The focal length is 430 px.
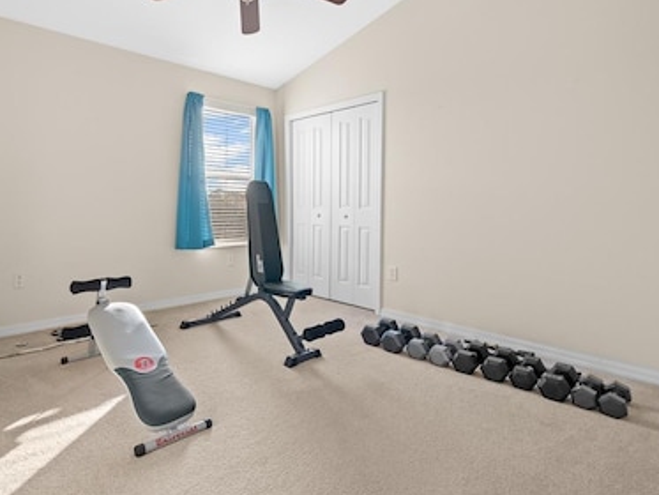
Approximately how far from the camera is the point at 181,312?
402 cm

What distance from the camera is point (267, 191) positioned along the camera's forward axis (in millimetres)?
3236

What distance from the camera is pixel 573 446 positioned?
224cm

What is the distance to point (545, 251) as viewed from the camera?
3.26 m

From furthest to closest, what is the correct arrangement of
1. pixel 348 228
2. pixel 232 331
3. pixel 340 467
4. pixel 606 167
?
1. pixel 348 228
2. pixel 232 331
3. pixel 606 167
4. pixel 340 467

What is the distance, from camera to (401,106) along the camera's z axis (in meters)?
3.86

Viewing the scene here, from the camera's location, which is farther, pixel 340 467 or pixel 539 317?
pixel 539 317

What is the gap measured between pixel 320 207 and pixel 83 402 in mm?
3015

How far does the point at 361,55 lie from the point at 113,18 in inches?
89.8

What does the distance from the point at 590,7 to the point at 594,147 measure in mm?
889

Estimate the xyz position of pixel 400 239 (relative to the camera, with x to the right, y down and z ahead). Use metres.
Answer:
(0.57, -0.10, 3.99)

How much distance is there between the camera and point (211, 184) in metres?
4.47

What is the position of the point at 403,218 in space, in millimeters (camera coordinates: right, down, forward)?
(598, -282, 3944)

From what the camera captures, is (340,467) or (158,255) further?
(158,255)

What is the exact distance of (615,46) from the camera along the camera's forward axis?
287 centimetres

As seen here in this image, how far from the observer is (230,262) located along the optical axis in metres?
4.70

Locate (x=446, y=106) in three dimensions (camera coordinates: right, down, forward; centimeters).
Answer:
(90, -116, 360)

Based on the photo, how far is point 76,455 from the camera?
1.77 meters

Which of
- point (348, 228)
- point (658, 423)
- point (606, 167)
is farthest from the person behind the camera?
point (348, 228)

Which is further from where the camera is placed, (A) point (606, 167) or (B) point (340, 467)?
(A) point (606, 167)

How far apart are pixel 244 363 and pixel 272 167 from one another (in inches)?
102

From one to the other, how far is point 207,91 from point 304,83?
109cm

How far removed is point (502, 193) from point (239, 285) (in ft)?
9.26
